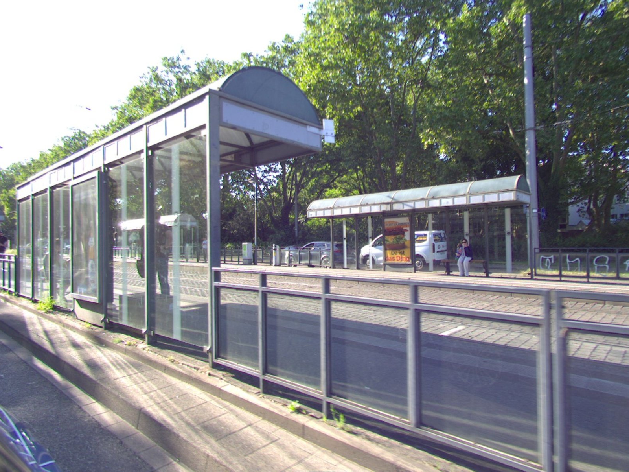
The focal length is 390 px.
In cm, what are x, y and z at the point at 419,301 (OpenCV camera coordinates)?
(270, 163, 999)

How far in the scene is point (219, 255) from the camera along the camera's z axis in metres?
3.81

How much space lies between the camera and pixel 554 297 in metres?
9.36

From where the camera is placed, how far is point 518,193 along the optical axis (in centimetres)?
1110

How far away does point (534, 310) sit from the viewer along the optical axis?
8.30m

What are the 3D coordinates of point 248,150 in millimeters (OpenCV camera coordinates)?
(-1017, -1271, 6051)

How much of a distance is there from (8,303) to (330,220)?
1177cm

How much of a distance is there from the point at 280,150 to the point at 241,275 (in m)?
13.0

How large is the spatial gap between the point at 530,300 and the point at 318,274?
7.52 metres

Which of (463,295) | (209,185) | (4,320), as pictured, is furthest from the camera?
(463,295)

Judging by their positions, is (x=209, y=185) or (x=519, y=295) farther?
(x=519, y=295)

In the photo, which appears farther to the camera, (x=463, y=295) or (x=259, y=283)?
(x=259, y=283)

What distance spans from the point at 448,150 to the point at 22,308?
18479 mm

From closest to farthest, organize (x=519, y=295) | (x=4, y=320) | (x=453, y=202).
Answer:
1. (x=4, y=320)
2. (x=519, y=295)
3. (x=453, y=202)

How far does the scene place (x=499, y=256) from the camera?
27.0 meters

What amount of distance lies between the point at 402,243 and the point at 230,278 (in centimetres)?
793

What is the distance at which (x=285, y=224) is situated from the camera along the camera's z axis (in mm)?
39746

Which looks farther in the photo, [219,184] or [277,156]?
[277,156]

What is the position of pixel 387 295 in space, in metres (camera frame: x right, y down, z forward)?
(2.04, 1.64, 10.99)

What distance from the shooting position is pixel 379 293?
11585 millimetres

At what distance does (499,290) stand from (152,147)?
29.7 feet

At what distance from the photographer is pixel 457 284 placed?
36.1ft

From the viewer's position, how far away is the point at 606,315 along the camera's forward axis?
757 centimetres
